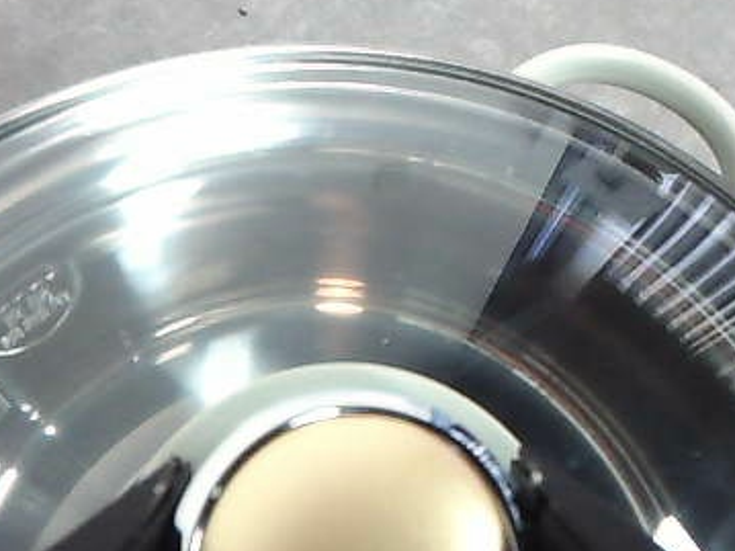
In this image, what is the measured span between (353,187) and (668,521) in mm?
113

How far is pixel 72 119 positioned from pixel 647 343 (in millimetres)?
139

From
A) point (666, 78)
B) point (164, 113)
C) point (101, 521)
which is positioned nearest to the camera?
point (101, 521)

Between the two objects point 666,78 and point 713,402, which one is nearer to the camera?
point 713,402

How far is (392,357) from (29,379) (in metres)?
0.088

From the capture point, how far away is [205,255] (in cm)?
22.2

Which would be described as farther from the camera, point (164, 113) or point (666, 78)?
point (666, 78)

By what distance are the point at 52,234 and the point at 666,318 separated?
0.139m

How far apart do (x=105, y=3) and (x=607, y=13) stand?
207 mm

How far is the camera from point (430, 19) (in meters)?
0.388

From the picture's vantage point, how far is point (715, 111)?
227 mm

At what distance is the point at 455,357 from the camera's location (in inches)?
9.43

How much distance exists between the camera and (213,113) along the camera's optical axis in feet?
0.681

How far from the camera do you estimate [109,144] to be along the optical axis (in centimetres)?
20.4

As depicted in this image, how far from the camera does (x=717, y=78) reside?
38.3 cm

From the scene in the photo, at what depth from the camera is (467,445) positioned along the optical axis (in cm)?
11.0

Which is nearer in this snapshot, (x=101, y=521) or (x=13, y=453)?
(x=101, y=521)

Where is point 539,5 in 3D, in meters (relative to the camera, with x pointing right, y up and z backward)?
(0.072, 0.113, -0.393)

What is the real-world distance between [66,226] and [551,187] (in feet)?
0.359

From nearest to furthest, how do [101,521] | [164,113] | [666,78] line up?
[101,521], [164,113], [666,78]

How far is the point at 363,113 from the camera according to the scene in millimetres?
212

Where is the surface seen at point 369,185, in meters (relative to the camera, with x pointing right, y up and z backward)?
(0.000, 0.021, -0.219)

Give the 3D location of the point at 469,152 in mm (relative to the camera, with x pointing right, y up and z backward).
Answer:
(23, 28, -214)
